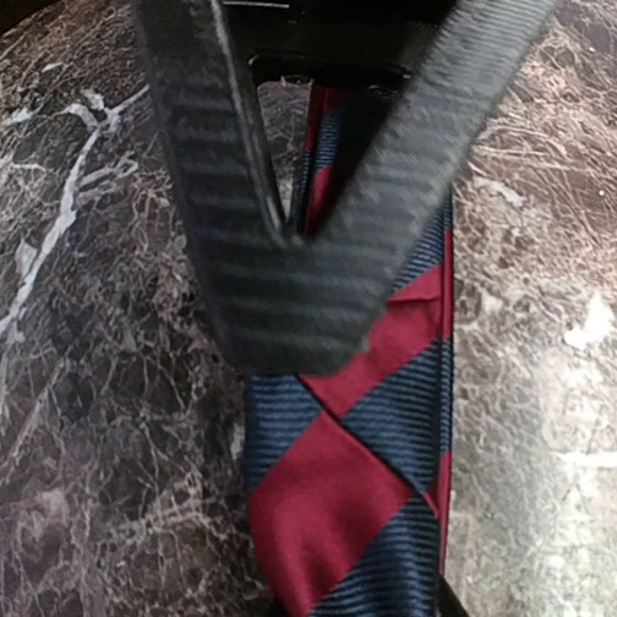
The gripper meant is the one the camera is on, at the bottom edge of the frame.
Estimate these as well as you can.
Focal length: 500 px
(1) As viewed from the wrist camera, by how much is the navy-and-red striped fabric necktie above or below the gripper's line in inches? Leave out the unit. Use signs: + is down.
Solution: -1.5
